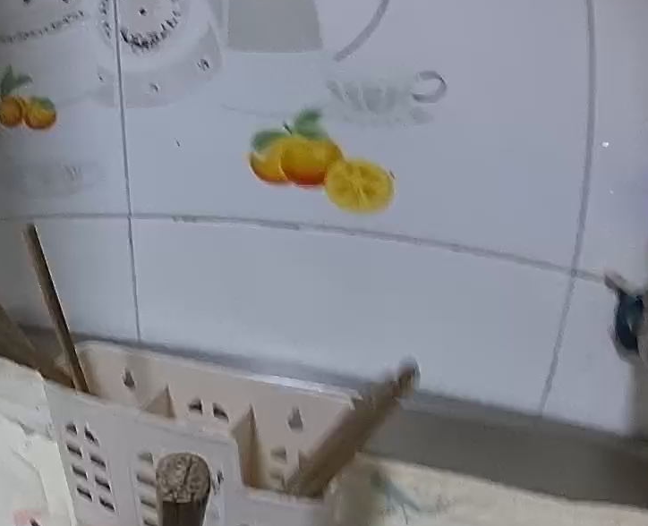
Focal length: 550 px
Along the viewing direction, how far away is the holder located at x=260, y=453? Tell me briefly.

Around 0.342 metres.

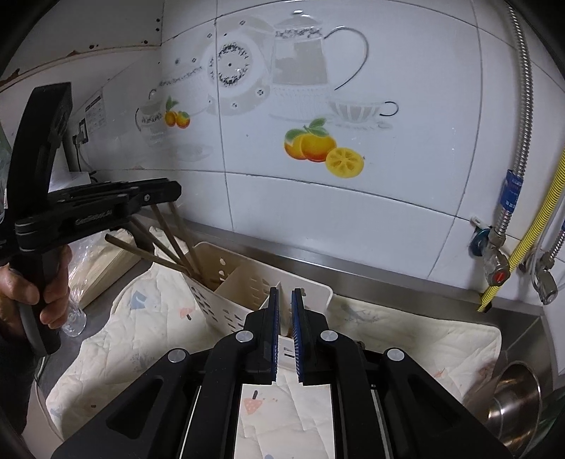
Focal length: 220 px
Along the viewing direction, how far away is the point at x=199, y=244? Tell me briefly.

Around 0.298 metres.

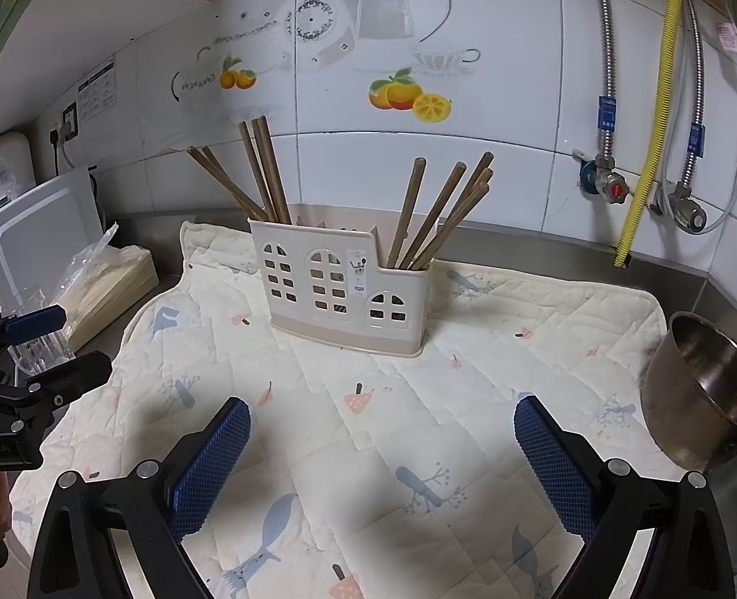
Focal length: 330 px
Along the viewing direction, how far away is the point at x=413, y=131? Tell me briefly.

Around 0.364 metres.

